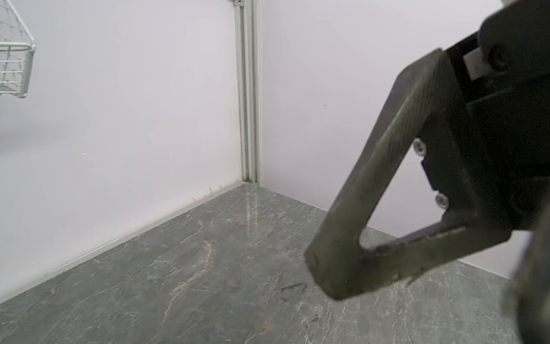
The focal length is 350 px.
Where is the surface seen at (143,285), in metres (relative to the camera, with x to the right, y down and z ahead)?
(-0.180, 0.155, 0.544)

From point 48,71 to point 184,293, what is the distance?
32.6cm

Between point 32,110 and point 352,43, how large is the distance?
0.491 metres

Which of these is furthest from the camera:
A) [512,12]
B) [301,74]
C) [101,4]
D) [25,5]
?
[301,74]

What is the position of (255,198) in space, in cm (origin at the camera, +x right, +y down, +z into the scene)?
(-3.5, 5.5, 78.1)

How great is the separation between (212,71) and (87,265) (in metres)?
0.396

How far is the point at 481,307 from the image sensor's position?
462 millimetres

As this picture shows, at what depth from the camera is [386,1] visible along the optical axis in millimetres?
601

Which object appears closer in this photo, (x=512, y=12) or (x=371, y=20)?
(x=512, y=12)

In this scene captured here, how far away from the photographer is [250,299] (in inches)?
19.85

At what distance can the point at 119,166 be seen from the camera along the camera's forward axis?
0.653 meters

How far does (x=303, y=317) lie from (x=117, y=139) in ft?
1.331

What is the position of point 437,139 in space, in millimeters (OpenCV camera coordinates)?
(54, -10, 108)

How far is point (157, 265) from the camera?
58.1 cm

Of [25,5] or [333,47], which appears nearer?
[25,5]

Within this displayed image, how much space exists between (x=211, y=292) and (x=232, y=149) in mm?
391

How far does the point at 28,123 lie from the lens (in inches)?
21.70

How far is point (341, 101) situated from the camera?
0.701 meters

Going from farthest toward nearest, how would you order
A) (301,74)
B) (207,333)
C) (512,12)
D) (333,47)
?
(301,74) > (333,47) > (207,333) > (512,12)

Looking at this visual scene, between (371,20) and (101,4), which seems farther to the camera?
(371,20)

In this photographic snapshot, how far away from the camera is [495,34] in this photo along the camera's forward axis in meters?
0.094

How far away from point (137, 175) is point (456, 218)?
64.1 centimetres

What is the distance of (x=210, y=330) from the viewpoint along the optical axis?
460 mm
